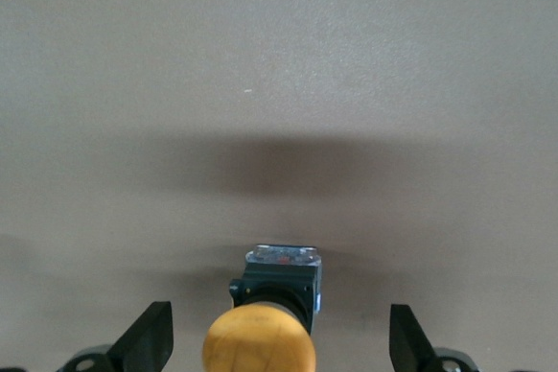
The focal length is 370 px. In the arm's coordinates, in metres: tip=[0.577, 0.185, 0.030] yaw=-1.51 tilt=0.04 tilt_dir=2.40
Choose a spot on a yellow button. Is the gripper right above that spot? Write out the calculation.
Yellow button: pixel (259, 352)
Spot straight below the gripper: (284, 313)
Error right in the picture ≈ -0.004 m
Error up in the picture ≈ 0.009 m, after correcting for the viewing angle (in raw pixels, the point is below the landing spot)
Picture right, in the arm's axes = (cos(yaw), sin(yaw)) = (cos(-1.51), sin(-1.51)) = (0.061, -0.998)
Picture up, in the arm's axes = (-sin(yaw), cos(yaw)) = (0.998, 0.061)
Move = error right × picture right + error up × picture up = -0.004 × (0.061, -0.998) + 0.009 × (0.998, 0.061) = (0.009, 0.005) m
Goal = tip + move = (0.577, 0.185) + (0.009, 0.005) = (0.586, 0.190) m
Distance to move = √(0.009² + 0.005²) = 0.010 m
Lined up (within 0.02 m)? 0.010 < 0.02, so yes
